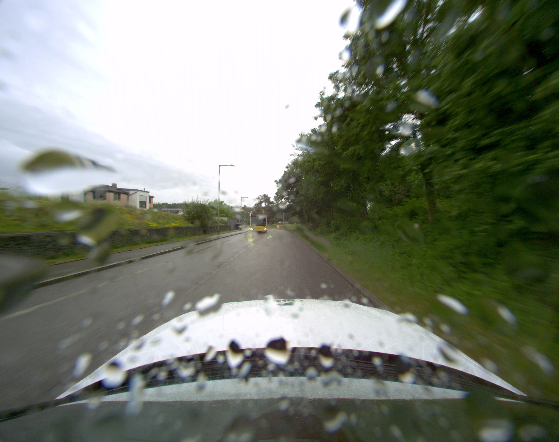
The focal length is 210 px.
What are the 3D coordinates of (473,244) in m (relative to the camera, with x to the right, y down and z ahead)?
(4.47, 0.57, 4.91)

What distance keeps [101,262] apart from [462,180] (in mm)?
10594

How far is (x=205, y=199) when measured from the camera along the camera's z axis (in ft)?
73.5

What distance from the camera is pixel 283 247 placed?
12.2 m

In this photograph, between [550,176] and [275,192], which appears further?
[275,192]

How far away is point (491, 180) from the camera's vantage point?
3.45 metres

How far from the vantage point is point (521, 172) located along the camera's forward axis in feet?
8.43

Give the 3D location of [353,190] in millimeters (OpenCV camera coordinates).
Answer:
(4231, -1744, 12570)

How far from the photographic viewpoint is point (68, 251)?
799 cm

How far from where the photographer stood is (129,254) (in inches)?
367

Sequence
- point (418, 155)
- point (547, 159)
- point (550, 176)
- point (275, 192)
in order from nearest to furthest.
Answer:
point (547, 159), point (550, 176), point (418, 155), point (275, 192)

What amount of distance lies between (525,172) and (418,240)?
5705 mm

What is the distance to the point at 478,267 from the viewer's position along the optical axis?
4.62 meters

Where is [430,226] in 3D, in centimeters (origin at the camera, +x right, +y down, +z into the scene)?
(604, 29, 858)

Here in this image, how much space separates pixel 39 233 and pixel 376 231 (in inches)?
562

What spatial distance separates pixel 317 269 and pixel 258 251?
15.4 feet

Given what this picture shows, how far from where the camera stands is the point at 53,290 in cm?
481

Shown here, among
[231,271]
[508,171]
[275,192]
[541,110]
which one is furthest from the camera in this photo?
[275,192]

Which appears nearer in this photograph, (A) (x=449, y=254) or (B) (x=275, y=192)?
(A) (x=449, y=254)

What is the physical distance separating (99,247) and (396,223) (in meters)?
15.1

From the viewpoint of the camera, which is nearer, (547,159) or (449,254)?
(547,159)

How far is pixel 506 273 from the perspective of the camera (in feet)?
12.8

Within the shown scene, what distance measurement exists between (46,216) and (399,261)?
13084mm
